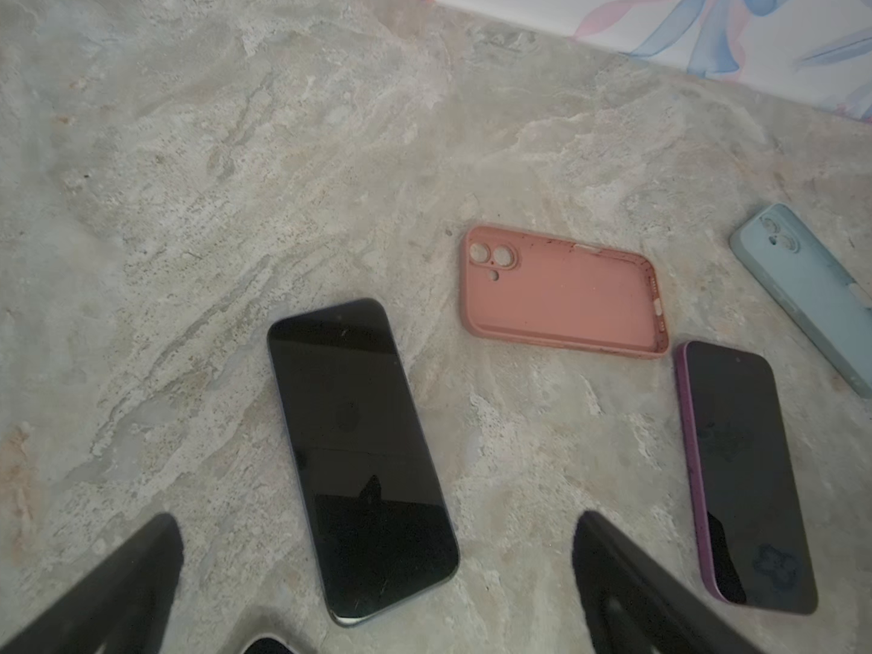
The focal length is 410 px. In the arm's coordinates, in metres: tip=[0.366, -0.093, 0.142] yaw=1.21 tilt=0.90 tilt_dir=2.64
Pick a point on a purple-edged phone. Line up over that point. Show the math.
Purple-edged phone: pixel (746, 509)
Spot straight below the gripper: (329, 515)
Gap right in the picture ~ 0.257 m
Gap up in the picture ~ -0.001 m
Picture right, in the arm's axes = (cos(yaw), sin(yaw)) = (cos(1.21), sin(1.21)) = (0.353, 0.936)
Picture up, in the arm's axes = (-sin(yaw), cos(yaw)) = (-0.936, 0.353)
Move = gap right * picture right + gap up * picture up = 0.257 * (0.353, 0.936) + (-0.001) * (-0.936, 0.353) = (0.092, 0.240) m
New position = tip + move = (0.366, -0.093) + (0.092, 0.240) = (0.458, 0.147) m
Length of the move = sqrt(0.092**2 + 0.240**2) = 0.257 m
Lined up before the move (within 0.02 m)? 0.257 >= 0.02, so no
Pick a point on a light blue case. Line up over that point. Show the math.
Light blue case: pixel (791, 263)
Spot straight below the gripper: (329, 515)
Gap right in the picture ~ 0.378 m
Gap up in the picture ~ 0.171 m
Picture right, in the arm's axes = (cos(yaw), sin(yaw)) = (cos(1.21), sin(1.21)) = (0.353, 0.936)
Picture up, in the arm's axes = (-sin(yaw), cos(yaw)) = (-0.936, 0.353)
Move = gap right * picture right + gap up * picture up = 0.378 * (0.353, 0.936) + 0.171 * (-0.936, 0.353) = (-0.027, 0.414) m
New position = tip + move = (0.366, -0.093) + (-0.027, 0.414) = (0.339, 0.321) m
Length of the move = sqrt((-0.027)**2 + 0.414**2) = 0.415 m
Lined up before the move (within 0.02 m)? 0.415 >= 0.02, so no
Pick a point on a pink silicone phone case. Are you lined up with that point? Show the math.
Pink silicone phone case: pixel (574, 295)
Spot straight below the gripper: (329, 515)
Gap right in the picture ~ 0.168 m
Gap up in the picture ~ 0.127 m
Picture right, in the arm's axes = (cos(yaw), sin(yaw)) = (cos(1.21), sin(1.21)) = (0.353, 0.936)
Picture up, in the arm's axes = (-sin(yaw), cos(yaw)) = (-0.936, 0.353)
Move = gap right * picture right + gap up * picture up = 0.168 * (0.353, 0.936) + 0.127 * (-0.936, 0.353) = (-0.060, 0.202) m
New position = tip + move = (0.366, -0.093) + (-0.060, 0.202) = (0.306, 0.109) m
Length of the move = sqrt((-0.060)**2 + 0.202**2) = 0.211 m
Lined up (within 0.02 m)? 0.211 >= 0.02, so no
